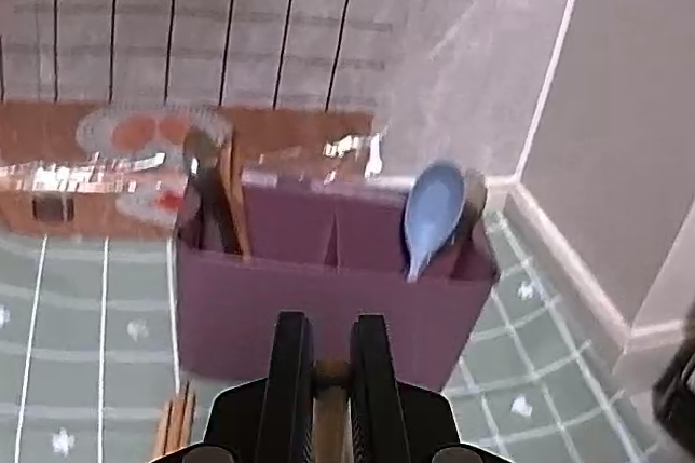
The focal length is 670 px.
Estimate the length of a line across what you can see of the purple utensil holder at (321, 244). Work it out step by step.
Actual size ≈ 18.0 cm
Edge pixels: (176, 276), (490, 291)
Size in the image = √((490 − 176)² + (291 − 276)²) = 314 px
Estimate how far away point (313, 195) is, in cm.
42.8
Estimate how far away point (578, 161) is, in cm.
50.1
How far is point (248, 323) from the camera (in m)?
0.382
